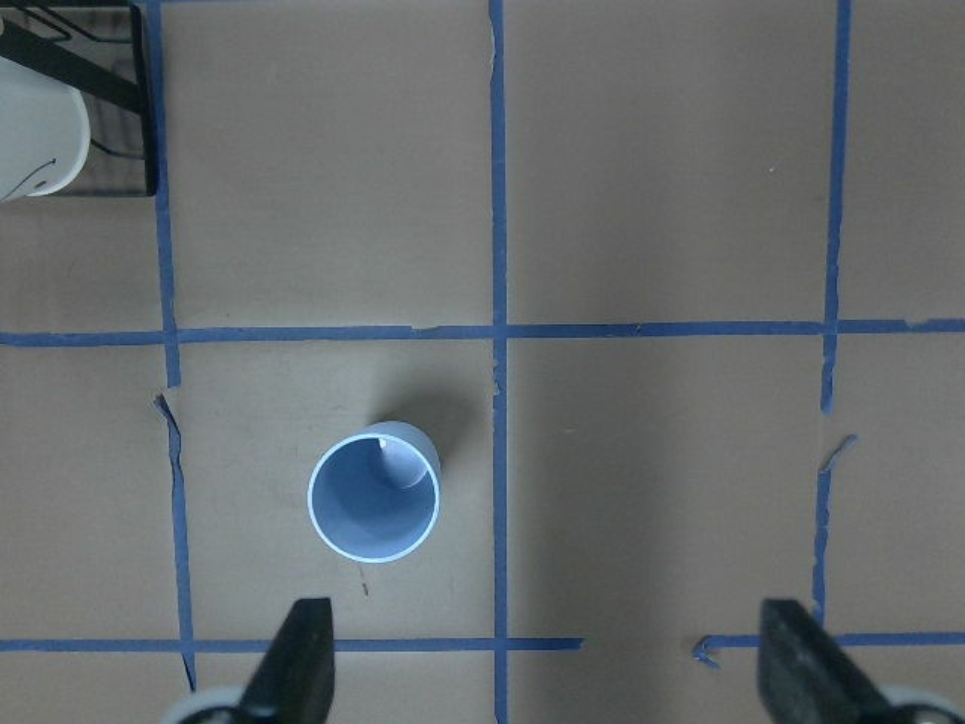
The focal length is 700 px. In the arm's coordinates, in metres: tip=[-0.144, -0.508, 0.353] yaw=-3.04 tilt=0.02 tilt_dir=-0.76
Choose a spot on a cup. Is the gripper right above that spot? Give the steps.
Cup: pixel (373, 486)
Where the gripper would land: (508, 397)
Gap right in the image ≈ -0.101 m
Gap up in the image ≈ -0.064 m
Image right, in the arm's axes = (cos(yaw), sin(yaw)) = (cos(-3.04), sin(-3.04)) = (-0.995, -0.101)
Image up, in the arm's axes = (-sin(yaw), cos(yaw)) = (0.101, -0.995)
Move = gap right · image right + gap up · image up = -0.101 · (-0.995, -0.101) + (-0.064) · (0.101, -0.995) = (0.094, 0.074) m
Goal = tip + move = (-0.144, -0.508) + (0.094, 0.074) = (-0.050, -0.434) m
Distance to move = √(0.094² + 0.074²) = 0.120 m
Lined up (within 0.02 m)? 0.120 ≥ 0.02, so no
